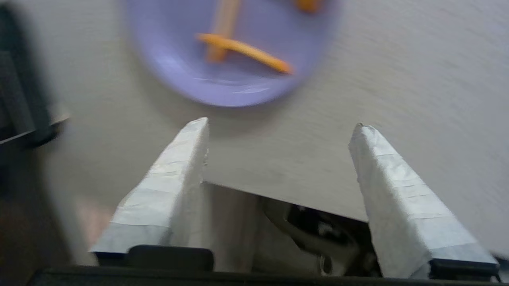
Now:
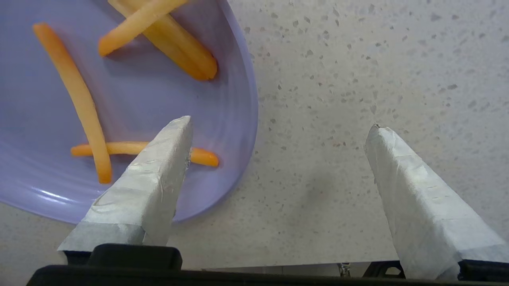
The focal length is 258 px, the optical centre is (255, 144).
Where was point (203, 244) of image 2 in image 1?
[238, 155]
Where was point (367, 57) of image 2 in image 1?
[405, 30]
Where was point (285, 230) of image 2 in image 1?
[305, 161]
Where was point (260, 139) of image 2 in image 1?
[320, 69]
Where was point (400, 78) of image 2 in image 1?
[422, 50]
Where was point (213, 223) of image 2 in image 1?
[256, 135]
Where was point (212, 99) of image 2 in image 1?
[304, 27]
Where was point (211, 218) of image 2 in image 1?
[257, 130]
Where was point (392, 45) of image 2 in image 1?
[422, 26]
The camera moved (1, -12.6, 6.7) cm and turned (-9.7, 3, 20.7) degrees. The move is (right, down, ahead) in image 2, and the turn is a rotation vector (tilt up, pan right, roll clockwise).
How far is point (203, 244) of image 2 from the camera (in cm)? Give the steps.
Same point in image 1: (238, 155)
Lens distortion: small
Without the rotation = (238, 155) rotated by (9.7, -3, -20.7) degrees = (222, 120)
Shift in y = 120 - 244 = -124 px
Pixels from centre = 120 - 144 = -24 px
Depth = (focal length * move down - pixels from centre * move ahead) / shift = (258 * (-12.6) - (-24) * 6.7) / (-124) = (-3250.8 - (-160.8)) / (-124) = -3090 / (-124) = 24.9 cm
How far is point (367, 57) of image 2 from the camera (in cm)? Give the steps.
Same point in image 1: (405, 30)
Lens distortion: small
Without the rotation = (405, 30) rotated by (9.7, -3, -20.7) degrees = (342, -72)
Shift in y = -72 - 57 = -129 px
Pixels from centre = -72 - 144 = -216 px
Depth = (focal length * move down - pixels from centre * move ahead) / shift = (258 * (-12.6) - (-216) * 6.7) / (-129) = (-3250.8 - (-1447.2)) / (-129) = -1803.6 / (-129) = 14.0 cm
